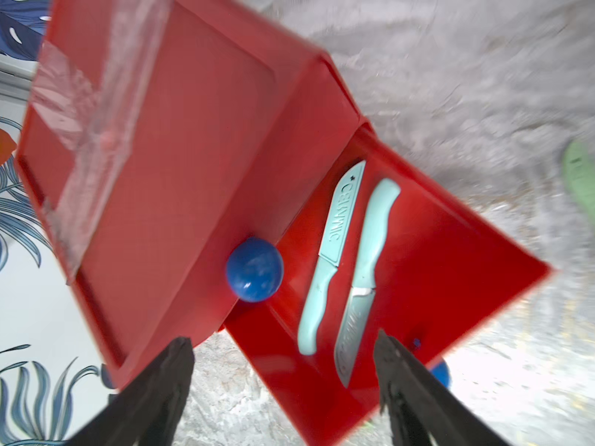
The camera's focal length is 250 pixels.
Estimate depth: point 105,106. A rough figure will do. 13 cm
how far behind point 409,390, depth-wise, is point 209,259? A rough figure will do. 4 cm
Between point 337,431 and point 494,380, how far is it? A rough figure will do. 17 cm
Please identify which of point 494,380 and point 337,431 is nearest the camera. point 337,431
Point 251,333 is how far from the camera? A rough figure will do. 23 cm
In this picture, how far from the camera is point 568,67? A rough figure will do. 21 cm
